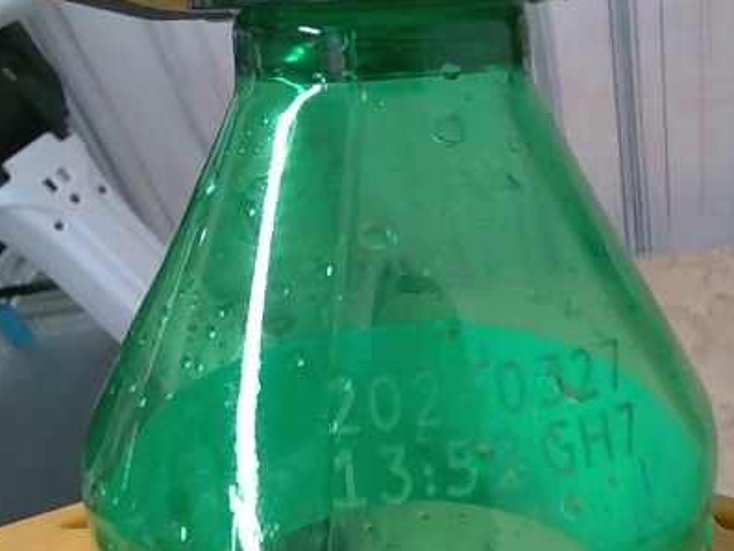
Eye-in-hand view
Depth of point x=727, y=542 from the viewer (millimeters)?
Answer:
Approx. 73 mm.
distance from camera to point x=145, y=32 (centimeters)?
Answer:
Approx. 66.9 cm.
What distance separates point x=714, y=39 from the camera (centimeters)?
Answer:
Approx. 61.1 cm.
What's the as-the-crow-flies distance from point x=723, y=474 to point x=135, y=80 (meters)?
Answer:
Approx. 0.605 m.
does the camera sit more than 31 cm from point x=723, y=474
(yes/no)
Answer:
Yes.
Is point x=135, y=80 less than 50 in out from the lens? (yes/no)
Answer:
Yes.
